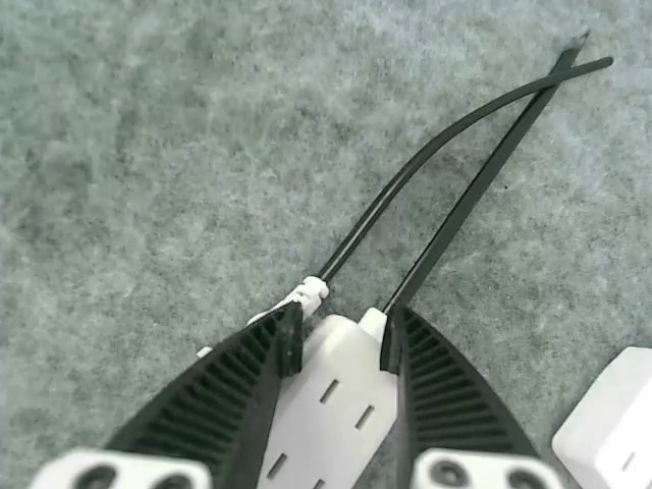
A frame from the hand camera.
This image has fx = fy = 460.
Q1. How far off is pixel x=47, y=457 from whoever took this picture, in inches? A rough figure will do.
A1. 5

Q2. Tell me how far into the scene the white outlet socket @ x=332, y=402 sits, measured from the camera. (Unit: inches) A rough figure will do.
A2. 5

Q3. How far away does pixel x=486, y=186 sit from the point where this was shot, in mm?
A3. 151

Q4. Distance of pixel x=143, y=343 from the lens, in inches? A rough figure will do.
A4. 5

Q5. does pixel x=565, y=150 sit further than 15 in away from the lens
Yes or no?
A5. No.

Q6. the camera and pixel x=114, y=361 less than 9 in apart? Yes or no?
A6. Yes.

